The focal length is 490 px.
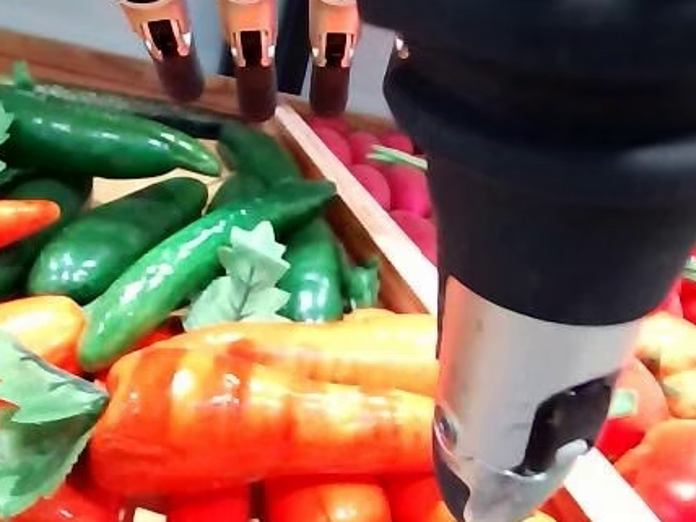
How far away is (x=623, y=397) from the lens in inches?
8.30

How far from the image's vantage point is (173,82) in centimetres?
16.6

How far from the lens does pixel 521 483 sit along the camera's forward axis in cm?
8.6

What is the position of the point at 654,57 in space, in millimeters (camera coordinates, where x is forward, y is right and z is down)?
(49, 29, -20)

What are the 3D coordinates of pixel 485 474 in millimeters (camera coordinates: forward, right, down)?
(86, 22, 35)

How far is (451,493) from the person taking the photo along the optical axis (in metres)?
0.092

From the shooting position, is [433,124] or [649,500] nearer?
[433,124]

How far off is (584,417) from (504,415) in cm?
1.2

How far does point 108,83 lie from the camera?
16.65 inches

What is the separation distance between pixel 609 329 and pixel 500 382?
0.017 m

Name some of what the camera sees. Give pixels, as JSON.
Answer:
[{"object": "carrots", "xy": [261, 418]}]

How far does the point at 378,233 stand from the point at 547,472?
19.1 centimetres

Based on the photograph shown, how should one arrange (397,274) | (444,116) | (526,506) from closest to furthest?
(444,116) → (526,506) → (397,274)

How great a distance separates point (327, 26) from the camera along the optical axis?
161 millimetres

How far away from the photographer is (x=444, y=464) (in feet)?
0.294

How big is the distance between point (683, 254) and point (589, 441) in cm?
3.4

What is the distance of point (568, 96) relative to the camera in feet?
0.179

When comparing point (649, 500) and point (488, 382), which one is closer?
point (488, 382)
